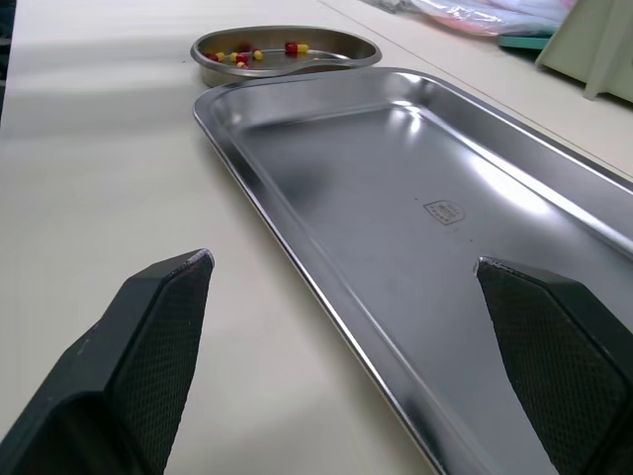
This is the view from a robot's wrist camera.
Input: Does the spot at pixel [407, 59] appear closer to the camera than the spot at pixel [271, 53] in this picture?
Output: No
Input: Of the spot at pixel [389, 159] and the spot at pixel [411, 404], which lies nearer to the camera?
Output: The spot at pixel [411, 404]
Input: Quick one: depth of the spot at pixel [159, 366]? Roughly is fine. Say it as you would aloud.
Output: Seven centimetres
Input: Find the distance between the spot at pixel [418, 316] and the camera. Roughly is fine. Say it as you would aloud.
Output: Seventeen centimetres
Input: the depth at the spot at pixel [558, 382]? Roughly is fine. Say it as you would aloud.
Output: Seven centimetres
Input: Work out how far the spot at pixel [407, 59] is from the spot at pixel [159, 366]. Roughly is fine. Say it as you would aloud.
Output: Forty-nine centimetres
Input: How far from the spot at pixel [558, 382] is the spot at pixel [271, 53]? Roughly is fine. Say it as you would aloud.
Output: Thirty-nine centimetres
